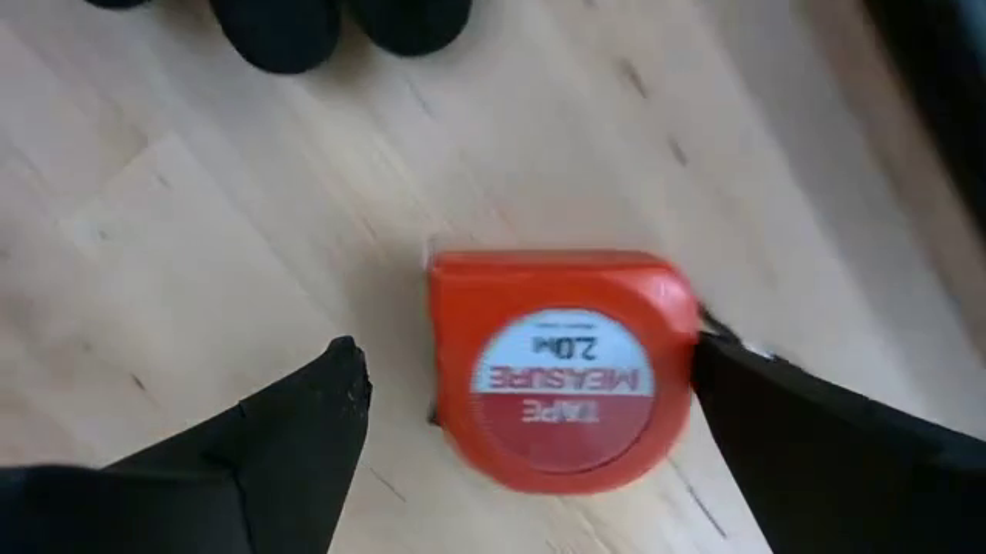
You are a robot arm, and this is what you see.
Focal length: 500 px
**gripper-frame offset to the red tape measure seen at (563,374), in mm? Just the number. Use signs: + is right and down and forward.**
[5, 4, 1]

